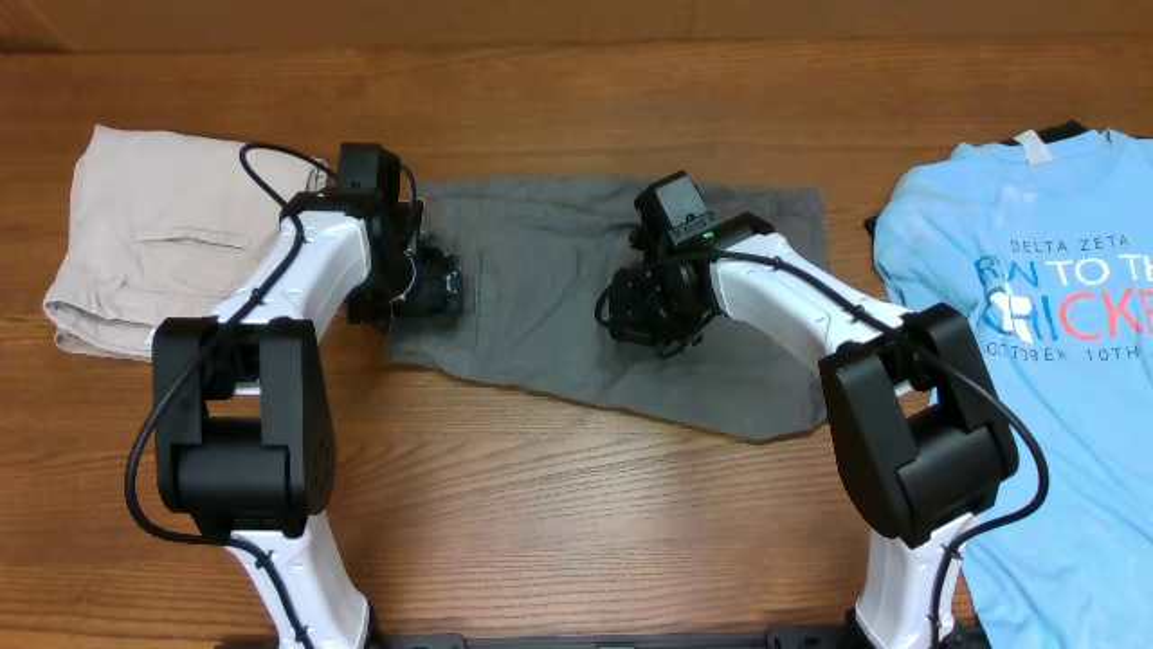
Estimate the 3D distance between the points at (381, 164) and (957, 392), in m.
0.530
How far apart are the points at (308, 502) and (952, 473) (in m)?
0.391
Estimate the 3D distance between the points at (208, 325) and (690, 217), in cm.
42.4
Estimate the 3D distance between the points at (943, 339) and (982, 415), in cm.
5.3
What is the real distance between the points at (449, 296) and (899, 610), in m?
0.511
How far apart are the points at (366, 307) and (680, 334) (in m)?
0.326
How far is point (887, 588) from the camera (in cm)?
61.6
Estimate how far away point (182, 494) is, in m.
0.496
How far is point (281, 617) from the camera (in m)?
0.603
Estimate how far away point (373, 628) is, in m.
0.705
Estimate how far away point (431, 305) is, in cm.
84.1
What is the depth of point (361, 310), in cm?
85.1
